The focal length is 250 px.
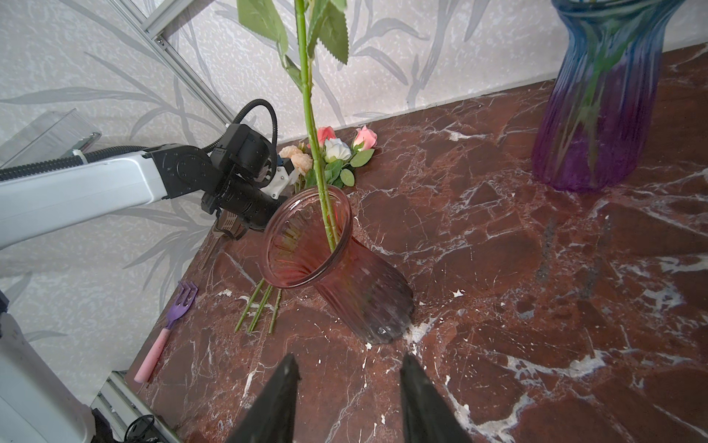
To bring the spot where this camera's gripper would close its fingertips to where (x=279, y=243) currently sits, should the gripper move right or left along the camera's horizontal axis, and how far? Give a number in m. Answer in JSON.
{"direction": "left", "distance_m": 0.064}

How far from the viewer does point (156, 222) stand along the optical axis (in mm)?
700

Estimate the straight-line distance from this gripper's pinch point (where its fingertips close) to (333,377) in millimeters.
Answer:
311

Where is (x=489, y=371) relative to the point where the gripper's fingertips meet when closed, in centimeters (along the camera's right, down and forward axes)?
(16.6, 10.8, 19.0)

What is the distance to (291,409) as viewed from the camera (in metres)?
0.086

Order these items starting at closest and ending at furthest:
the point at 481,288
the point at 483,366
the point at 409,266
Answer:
the point at 483,366, the point at 481,288, the point at 409,266

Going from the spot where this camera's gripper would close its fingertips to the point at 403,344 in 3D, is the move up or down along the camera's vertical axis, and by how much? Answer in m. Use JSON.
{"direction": "down", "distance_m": 0.105}

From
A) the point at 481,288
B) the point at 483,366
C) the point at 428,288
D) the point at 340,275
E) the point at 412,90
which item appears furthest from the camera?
the point at 412,90

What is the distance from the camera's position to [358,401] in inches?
13.00

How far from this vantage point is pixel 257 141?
0.406 meters

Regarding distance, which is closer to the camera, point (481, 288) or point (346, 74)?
point (481, 288)

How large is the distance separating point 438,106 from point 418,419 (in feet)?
1.969

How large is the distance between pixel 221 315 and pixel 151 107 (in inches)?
22.46

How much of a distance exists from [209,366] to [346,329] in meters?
0.299

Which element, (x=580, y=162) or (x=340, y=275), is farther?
(x=580, y=162)

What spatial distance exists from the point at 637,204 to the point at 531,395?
24.8 cm

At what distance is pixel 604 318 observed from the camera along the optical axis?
262 mm

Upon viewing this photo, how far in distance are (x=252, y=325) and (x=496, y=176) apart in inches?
19.75

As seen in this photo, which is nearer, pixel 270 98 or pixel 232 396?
pixel 232 396

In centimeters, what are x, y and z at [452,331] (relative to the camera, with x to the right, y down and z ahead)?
(13.9, 13.1, 32.1)

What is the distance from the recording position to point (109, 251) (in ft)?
2.033

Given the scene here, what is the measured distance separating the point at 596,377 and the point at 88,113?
3.256 feet

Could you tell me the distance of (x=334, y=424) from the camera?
32.9 centimetres

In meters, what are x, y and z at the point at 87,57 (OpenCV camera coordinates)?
(-0.599, -0.364, 0.581)

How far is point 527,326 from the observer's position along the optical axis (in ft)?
0.945

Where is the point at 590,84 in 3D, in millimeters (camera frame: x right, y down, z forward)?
(247, -130, 250)

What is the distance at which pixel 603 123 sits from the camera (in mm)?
266
